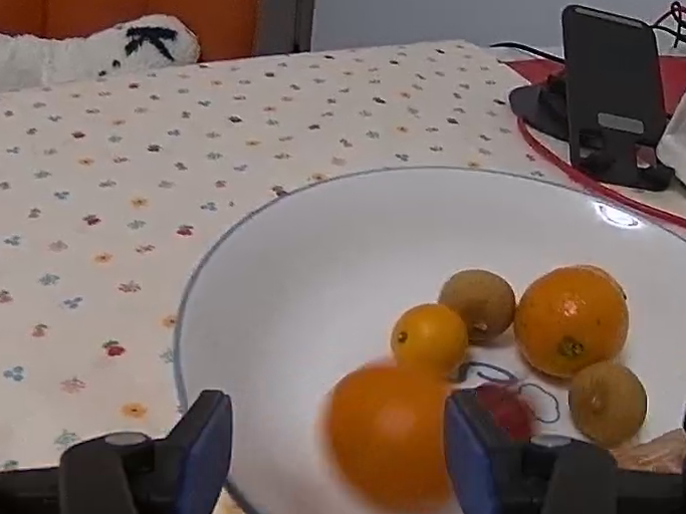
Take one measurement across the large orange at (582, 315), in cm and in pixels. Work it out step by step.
Physical span ≈ 4.1 cm
Edges: (517, 346), (625, 295)
Apparent span = √((625 - 517)² + (346 - 295)²) = 119 px
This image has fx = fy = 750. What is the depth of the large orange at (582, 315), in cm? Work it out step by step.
Depth = focal length × physical span / apparent span = 750 × 4.1 / 119 = 25.8 cm
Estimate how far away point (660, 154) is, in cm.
39.5
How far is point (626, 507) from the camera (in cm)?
9.1
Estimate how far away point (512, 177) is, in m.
0.30
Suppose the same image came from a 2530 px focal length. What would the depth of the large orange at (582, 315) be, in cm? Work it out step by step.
Depth = focal length × physical span / apparent span = 2530 × 4.1 / 119 = 87.2 cm
